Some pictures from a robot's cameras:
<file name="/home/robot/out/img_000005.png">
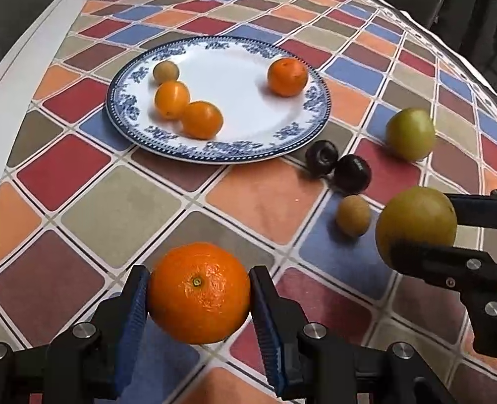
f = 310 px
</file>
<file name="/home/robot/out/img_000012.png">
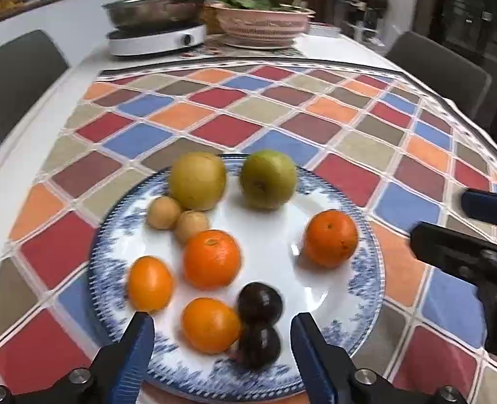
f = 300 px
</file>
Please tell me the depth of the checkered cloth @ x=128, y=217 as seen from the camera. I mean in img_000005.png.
20.2cm.

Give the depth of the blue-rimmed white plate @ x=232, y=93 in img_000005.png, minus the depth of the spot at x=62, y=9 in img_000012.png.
-98.6cm.

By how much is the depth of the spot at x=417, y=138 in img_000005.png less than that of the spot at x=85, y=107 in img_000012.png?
19.5cm.

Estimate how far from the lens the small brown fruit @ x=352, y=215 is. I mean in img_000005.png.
19.7cm.

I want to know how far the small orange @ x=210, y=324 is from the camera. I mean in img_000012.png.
15.6cm.

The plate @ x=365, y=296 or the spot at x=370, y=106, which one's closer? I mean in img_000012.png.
The plate @ x=365, y=296.

